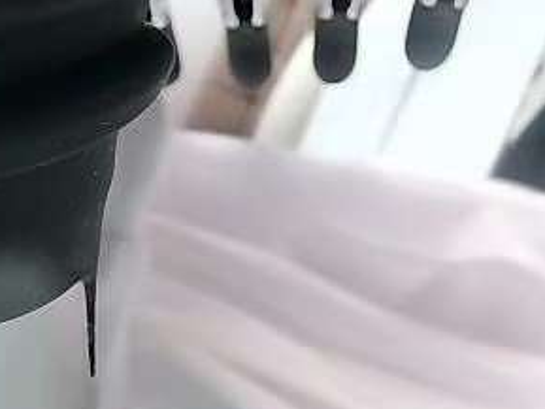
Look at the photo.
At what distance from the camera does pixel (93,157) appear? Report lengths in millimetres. 68 mm
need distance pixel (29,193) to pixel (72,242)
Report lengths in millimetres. 11 mm
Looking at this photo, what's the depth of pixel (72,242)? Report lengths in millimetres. 73 mm
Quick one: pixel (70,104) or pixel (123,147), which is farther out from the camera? pixel (123,147)
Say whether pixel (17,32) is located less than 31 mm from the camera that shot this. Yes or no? no
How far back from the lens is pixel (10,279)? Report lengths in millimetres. 69 mm
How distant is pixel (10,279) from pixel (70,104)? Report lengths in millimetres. 24 mm
